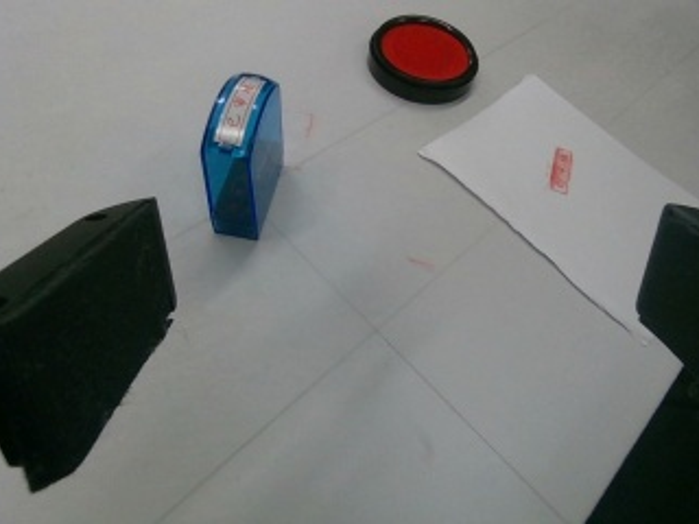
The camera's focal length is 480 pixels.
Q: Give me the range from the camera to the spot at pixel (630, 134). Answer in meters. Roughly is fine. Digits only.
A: 0.29
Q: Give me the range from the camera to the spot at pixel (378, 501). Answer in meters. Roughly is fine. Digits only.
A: 0.17
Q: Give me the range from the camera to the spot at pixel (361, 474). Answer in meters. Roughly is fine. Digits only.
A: 0.17
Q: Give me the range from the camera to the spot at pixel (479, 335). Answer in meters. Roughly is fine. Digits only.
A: 0.21
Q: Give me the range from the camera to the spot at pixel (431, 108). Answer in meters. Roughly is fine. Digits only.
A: 0.28
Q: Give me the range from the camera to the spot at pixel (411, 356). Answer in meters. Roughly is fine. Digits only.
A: 0.20
